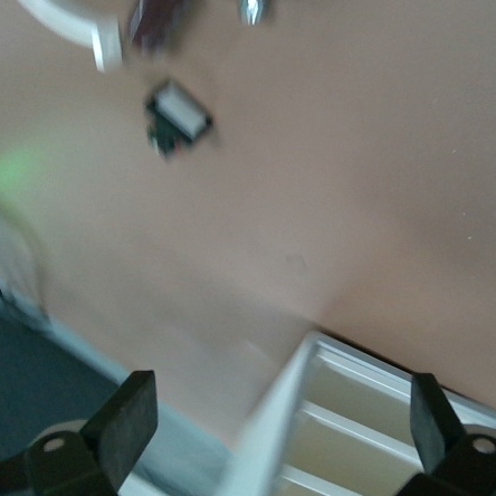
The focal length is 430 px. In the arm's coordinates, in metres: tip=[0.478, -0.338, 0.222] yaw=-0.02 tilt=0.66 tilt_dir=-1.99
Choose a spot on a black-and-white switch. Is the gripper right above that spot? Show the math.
Black-and-white switch: pixel (180, 116)
Spot straight below the gripper: (379, 132)
Offset right in the image ≈ -0.159 m
Offset up in the image ≈ 0.005 m
Image right, in the arm's axes = (cos(yaw), sin(yaw)) = (cos(-0.02), sin(-0.02)) = (1.000, -0.020)
Image up, in the arm's axes = (-sin(yaw), cos(yaw)) = (0.020, 1.000)
Move = offset right × image right + offset up × image up = -0.159 × (1.000, -0.020) + 0.005 × (0.020, 1.000) = (-0.159, 0.008) m
New position = tip + move = (0.478, -0.338) + (-0.159, 0.008) = (0.319, -0.330) m
Distance to move = √((-0.159)² + 0.008²) = 0.159 m
Lined up (within 0.02 m)? 0.159 ≥ 0.02, so no
